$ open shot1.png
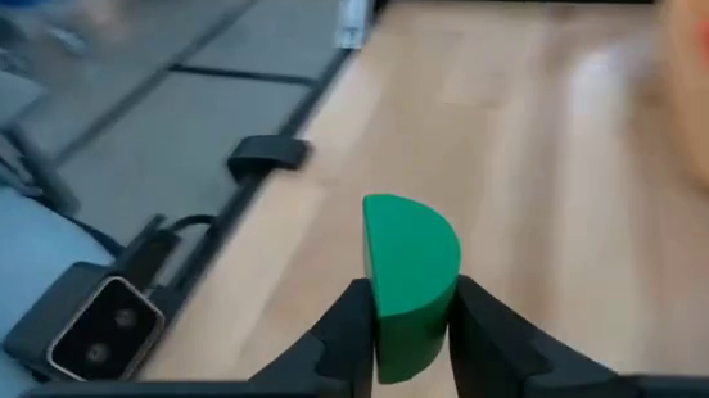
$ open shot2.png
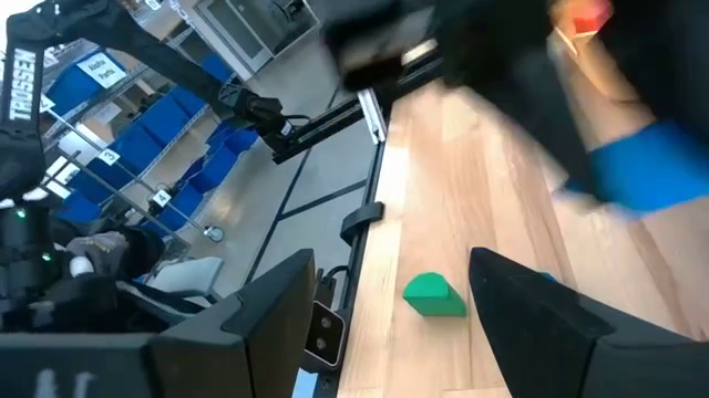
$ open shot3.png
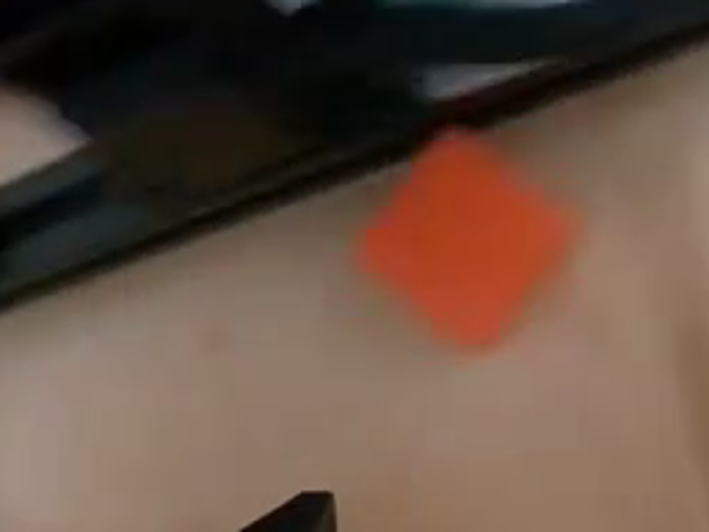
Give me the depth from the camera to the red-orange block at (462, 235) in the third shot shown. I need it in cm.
17.4 cm
